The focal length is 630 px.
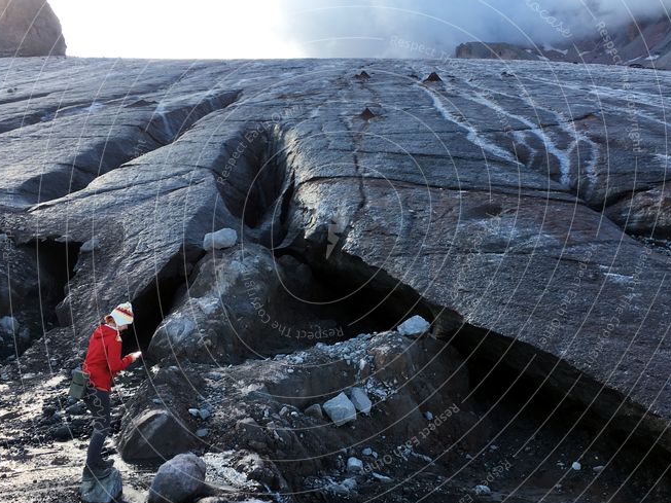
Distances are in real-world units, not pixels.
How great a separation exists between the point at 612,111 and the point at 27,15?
3926 cm

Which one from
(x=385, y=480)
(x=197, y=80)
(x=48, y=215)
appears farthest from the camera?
(x=197, y=80)

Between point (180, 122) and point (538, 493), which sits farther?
point (180, 122)

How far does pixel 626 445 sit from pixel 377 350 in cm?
289

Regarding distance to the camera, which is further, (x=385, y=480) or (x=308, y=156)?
(x=308, y=156)

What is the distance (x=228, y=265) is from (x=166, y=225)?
1.68 metres

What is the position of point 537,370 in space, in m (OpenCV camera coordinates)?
(2.30, 1.36, 7.13)

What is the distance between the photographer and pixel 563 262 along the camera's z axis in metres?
8.24

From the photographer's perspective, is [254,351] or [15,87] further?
[15,87]

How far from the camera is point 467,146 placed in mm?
12120

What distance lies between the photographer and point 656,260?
829 cm

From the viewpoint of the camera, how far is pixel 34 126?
16.8 m

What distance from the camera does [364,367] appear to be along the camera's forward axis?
7.56 m

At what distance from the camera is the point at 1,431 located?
6.96 metres

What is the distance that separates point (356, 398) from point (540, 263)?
309 cm

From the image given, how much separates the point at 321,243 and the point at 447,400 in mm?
3310

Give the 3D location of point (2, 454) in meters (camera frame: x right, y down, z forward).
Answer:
(-3.42, 2.09, 6.46)

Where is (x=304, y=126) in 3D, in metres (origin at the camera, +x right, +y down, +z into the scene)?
(-0.69, -2.77, 13.91)

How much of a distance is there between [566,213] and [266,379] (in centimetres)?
531

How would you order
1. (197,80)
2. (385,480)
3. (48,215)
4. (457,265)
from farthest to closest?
(197,80), (48,215), (457,265), (385,480)

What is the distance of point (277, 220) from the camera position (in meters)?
11.4

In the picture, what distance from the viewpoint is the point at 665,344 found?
6820 millimetres

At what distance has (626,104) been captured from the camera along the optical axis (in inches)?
581
